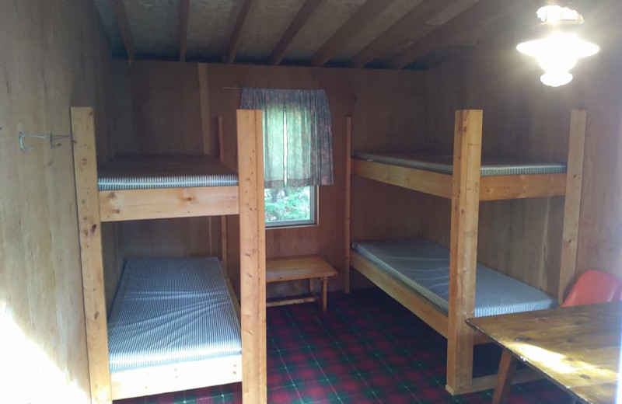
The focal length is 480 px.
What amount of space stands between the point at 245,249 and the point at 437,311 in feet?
4.77

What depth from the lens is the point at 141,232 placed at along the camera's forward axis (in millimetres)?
4223

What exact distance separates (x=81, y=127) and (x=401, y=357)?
2.56 metres

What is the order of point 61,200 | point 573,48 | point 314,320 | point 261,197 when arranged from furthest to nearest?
point 314,320, point 261,197, point 61,200, point 573,48

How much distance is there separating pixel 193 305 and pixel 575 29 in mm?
2496

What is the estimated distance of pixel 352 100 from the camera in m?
4.70

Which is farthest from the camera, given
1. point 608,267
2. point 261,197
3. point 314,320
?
point 314,320

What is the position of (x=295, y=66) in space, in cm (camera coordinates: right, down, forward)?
(-15, -128, 449)

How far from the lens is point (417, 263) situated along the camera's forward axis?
13.1ft

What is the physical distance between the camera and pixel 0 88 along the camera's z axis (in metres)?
1.38

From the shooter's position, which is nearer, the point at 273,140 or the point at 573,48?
the point at 573,48

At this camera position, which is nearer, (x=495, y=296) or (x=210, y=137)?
(x=495, y=296)

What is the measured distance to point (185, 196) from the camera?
7.72ft

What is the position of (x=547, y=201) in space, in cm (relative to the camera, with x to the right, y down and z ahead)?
(164, 0, 330)

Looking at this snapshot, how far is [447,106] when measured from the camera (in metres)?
4.56

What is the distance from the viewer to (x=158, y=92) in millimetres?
4156

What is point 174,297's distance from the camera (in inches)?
126

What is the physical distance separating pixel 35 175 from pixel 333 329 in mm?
2788

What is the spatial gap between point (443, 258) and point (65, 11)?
3347 millimetres

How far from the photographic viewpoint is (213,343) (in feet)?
8.08

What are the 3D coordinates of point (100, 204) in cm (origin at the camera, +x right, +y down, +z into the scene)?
(-102, 1, 230)

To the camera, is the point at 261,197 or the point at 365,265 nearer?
the point at 261,197

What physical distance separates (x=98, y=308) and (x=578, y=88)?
10.1ft
